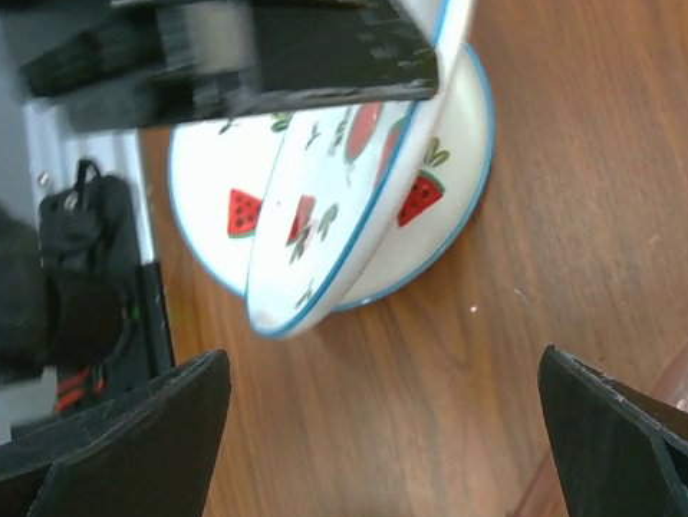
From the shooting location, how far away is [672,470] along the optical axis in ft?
0.244

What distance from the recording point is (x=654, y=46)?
310mm

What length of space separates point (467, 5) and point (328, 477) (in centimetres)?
25.8

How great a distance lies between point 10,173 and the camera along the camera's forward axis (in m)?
0.445

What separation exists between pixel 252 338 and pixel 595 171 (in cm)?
22.7

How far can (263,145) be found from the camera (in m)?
0.373

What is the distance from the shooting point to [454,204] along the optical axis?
313mm

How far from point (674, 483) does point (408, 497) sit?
0.255m

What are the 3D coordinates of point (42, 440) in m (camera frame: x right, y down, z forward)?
(-0.046, 0.028, 0.088)

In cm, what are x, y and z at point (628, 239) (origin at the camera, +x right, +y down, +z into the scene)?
(15.4, -1.1, 29.5)

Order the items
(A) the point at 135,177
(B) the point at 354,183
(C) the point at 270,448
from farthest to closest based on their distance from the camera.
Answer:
(A) the point at 135,177 > (C) the point at 270,448 > (B) the point at 354,183

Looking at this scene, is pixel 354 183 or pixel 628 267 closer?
pixel 354 183

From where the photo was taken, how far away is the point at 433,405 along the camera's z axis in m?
0.313

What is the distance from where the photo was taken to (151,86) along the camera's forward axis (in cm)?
10.0

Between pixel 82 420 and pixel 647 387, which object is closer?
pixel 82 420

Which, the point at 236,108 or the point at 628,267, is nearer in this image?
the point at 236,108

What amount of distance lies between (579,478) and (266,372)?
10.20 inches

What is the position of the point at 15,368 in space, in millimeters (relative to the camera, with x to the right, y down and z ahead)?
(-159, 54, 282)

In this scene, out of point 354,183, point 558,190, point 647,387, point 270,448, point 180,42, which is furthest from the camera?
point 270,448

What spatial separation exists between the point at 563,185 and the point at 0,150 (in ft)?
1.345

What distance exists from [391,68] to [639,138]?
0.216 m

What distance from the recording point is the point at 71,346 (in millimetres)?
333

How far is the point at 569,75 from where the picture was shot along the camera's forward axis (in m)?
0.323
